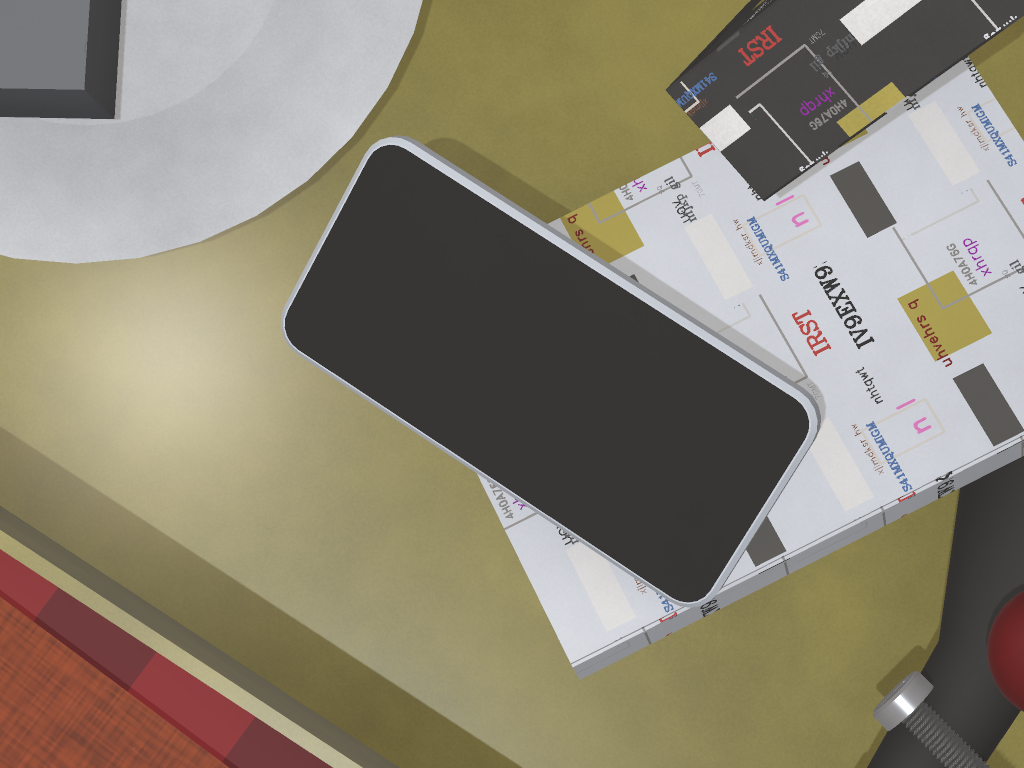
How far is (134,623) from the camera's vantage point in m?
0.669

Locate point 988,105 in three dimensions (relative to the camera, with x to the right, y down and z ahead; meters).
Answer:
(0.146, -0.085, 0.752)

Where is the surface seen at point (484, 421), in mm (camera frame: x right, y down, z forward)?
(-8, 11, 710)

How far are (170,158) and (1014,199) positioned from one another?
267 mm

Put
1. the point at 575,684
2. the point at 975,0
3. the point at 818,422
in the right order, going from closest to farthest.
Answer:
the point at 975,0
the point at 818,422
the point at 575,684

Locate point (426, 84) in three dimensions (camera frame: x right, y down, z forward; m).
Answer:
(-0.028, -0.098, 0.808)

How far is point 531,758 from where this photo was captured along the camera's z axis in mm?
782

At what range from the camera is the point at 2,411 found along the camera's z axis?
793 mm

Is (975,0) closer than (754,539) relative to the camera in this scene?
Yes

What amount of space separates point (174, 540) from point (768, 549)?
0.199 metres

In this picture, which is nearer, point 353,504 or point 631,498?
point 631,498

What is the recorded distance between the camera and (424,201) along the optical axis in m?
0.702

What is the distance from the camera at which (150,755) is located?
5.483ft

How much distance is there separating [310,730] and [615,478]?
11.2cm

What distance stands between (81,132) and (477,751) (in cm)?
23.7

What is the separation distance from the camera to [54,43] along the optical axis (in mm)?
757

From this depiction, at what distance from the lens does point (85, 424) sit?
793 mm

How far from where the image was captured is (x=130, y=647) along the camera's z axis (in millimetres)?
787

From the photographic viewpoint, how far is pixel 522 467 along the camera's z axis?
70.9 cm

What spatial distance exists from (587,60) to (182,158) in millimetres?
136

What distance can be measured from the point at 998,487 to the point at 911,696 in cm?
6.8

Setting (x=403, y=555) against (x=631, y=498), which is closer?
(x=631, y=498)

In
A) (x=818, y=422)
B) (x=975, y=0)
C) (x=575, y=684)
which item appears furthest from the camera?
(x=575, y=684)
